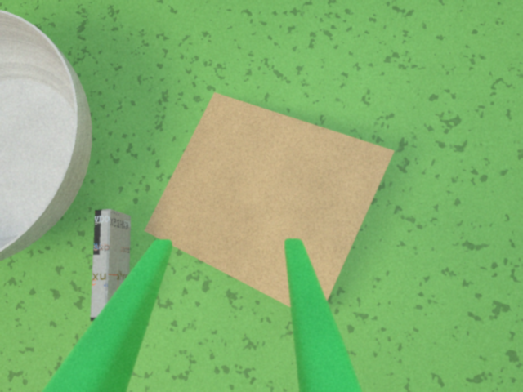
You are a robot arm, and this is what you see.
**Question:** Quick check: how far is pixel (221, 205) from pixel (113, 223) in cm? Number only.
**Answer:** 5.3

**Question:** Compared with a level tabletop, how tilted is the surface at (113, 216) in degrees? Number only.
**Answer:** 89

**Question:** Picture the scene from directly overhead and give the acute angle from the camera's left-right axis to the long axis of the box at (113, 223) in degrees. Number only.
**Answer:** 88

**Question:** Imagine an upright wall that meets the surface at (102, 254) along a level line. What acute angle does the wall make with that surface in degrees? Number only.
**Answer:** 89

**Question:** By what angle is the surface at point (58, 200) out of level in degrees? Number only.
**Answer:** 86

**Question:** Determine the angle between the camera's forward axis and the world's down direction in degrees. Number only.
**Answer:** 13

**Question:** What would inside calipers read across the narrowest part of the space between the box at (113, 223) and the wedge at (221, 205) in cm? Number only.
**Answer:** 0.7

